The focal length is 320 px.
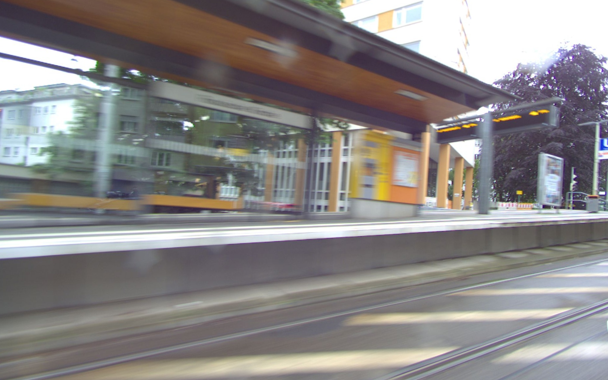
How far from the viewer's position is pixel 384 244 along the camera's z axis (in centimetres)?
623

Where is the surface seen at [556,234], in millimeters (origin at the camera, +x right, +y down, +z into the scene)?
(7731, 1316, 9722)

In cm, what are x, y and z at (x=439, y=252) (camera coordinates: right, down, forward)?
(293, 129, 692)

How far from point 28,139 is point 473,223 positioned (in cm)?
5680

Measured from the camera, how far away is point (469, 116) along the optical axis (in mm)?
10870

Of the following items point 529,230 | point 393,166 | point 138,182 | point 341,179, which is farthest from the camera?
point 341,179

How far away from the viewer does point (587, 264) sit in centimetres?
656

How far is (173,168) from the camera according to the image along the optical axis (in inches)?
569

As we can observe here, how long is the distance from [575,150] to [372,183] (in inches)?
1427

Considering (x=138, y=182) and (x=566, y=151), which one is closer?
(x=138, y=182)

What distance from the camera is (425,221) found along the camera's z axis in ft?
19.2

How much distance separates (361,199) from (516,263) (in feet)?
11.3

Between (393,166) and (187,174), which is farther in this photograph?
(187,174)

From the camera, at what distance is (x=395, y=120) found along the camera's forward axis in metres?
8.56

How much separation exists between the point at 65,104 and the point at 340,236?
1958 inches

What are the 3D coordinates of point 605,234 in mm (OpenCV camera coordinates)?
(10324, 1474, 10872)

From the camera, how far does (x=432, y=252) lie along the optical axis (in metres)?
6.89

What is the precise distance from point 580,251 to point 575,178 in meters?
33.6

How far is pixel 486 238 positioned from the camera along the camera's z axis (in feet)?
26.0

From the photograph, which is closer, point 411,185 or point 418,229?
point 418,229

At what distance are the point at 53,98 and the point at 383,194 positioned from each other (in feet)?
169

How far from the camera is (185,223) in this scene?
12.5ft

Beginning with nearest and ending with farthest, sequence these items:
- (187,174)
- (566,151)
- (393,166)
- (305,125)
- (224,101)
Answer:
(224,101), (305,125), (393,166), (187,174), (566,151)
